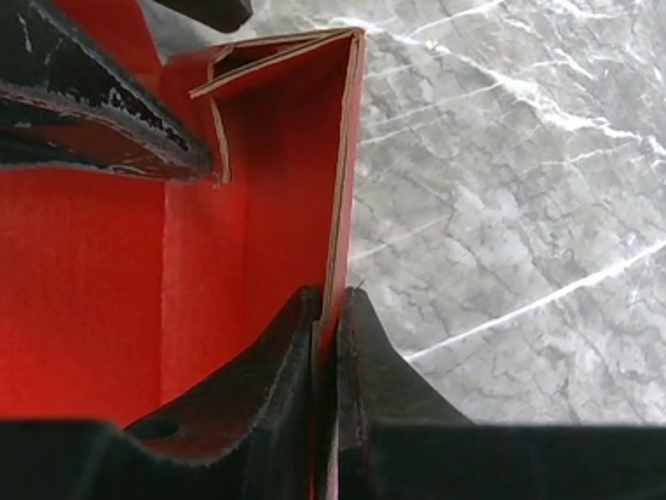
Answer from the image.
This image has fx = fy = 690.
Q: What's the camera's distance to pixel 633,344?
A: Roughly 26.6cm from the viewpoint.
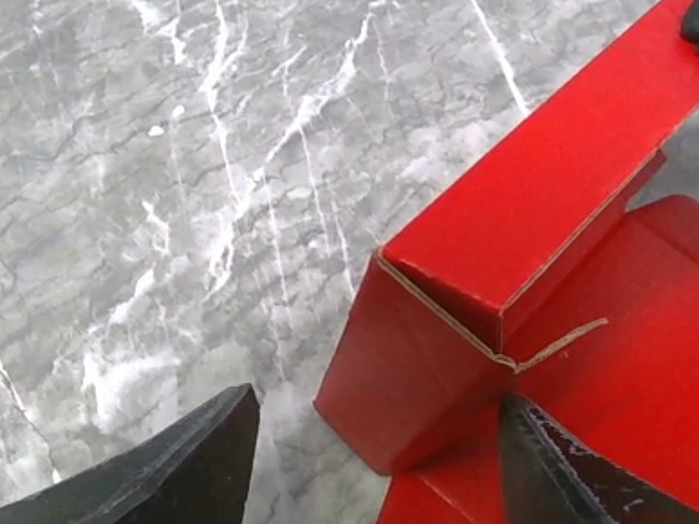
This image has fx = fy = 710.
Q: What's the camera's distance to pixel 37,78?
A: Roughly 23.7cm from the viewpoint.
